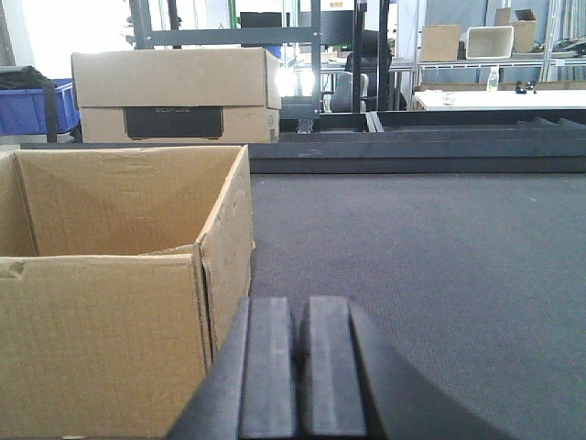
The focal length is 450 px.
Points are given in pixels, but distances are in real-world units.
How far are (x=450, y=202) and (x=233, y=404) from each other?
0.85 meters

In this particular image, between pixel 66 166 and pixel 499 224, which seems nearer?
pixel 66 166

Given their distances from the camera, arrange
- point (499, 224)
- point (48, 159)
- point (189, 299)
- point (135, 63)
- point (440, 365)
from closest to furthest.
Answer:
1. point (189, 299)
2. point (440, 365)
3. point (48, 159)
4. point (499, 224)
5. point (135, 63)

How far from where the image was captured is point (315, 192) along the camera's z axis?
3.065ft

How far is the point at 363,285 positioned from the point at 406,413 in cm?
55.9

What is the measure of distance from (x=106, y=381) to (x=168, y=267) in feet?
0.36

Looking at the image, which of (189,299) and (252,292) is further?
(252,292)

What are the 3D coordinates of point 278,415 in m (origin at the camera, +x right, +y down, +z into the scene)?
(-0.002, 0.033, 0.071)

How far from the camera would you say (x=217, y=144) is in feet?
3.60

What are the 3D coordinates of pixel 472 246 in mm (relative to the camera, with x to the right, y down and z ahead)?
(279, 64, 708)

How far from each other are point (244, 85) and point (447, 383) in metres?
0.80

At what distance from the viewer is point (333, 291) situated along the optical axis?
607 mm

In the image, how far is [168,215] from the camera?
62.8cm

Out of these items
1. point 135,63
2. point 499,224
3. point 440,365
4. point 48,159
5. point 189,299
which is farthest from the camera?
point 135,63

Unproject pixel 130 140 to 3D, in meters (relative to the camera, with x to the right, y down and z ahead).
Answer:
(-0.401, -0.159, 1.121)

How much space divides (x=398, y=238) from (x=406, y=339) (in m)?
0.26

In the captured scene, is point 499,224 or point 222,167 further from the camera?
point 499,224

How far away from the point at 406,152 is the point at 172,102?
0.56 m

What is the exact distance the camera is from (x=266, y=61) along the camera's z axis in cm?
105.8

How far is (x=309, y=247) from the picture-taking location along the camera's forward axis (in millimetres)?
721

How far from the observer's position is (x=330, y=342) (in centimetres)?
8.9

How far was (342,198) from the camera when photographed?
900 millimetres

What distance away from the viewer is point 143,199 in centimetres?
61.7
